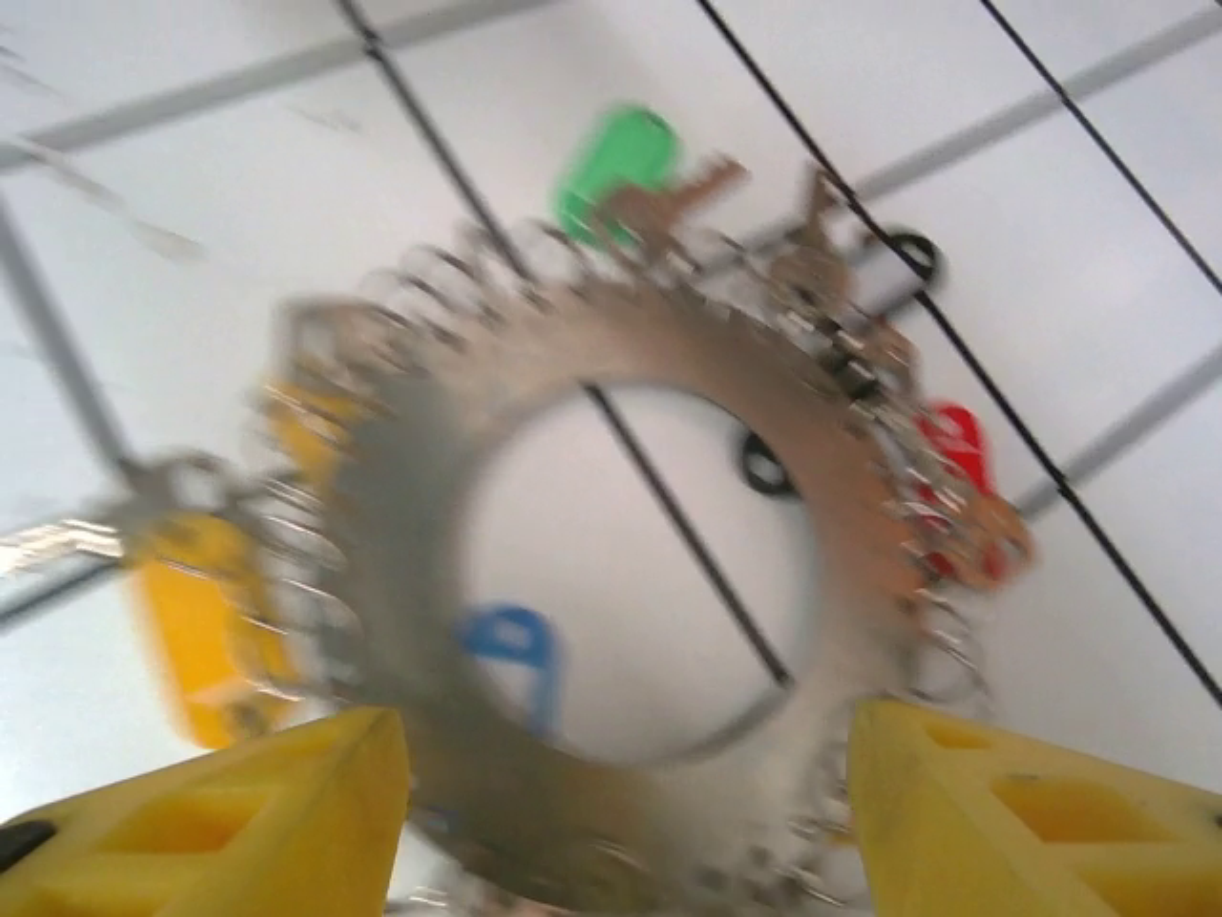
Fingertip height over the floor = 7.2 cm
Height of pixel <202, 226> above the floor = 0.0 cm
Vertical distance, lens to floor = 16.8 cm
